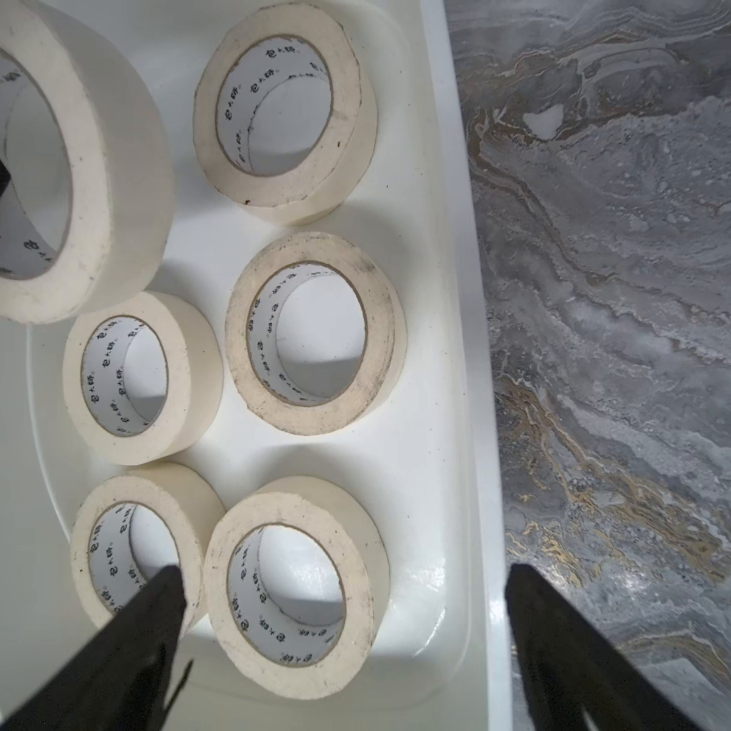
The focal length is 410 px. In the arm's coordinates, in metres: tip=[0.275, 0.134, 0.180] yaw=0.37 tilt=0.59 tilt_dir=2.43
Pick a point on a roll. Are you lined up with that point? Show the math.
Roll: pixel (289, 41)
Spot straight below the gripper: (432, 458)
Offset right in the image ≈ -0.083 m
Offset up in the image ≈ 0.241 m
Image right, in the arm's axes = (cos(yaw), sin(yaw)) = (cos(0.37), sin(0.37)) = (0.932, 0.362)
Image up, in the arm's axes = (-sin(yaw), cos(yaw)) = (-0.362, 0.932)
Move = offset right * image right + offset up * image up = -0.083 * (0.932, 0.362) + 0.241 * (-0.362, 0.932) = (-0.165, 0.195) m
New position = tip + move = (0.275, 0.134) + (-0.165, 0.195) = (0.110, 0.329) m
Distance to move = sqrt((-0.165)^2 + 0.195^2) = 0.255 m
Lined up (within 0.02 m)? 0.255 >= 0.02, so no
